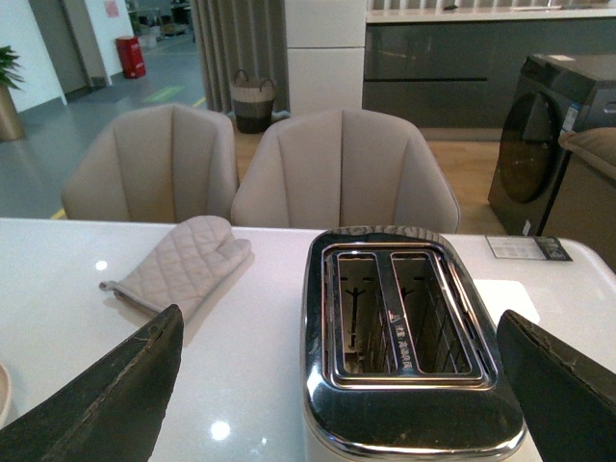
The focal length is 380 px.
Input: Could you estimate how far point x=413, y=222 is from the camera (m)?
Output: I'd estimate 0.883 m.
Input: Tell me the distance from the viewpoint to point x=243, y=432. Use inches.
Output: About 17.0 in.
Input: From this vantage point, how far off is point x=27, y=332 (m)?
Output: Close to 0.559 m.
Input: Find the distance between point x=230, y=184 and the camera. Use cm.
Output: The depth is 89.5 cm.
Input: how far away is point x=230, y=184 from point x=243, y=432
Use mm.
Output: Around 587 mm.
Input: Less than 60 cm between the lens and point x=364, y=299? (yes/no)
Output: yes
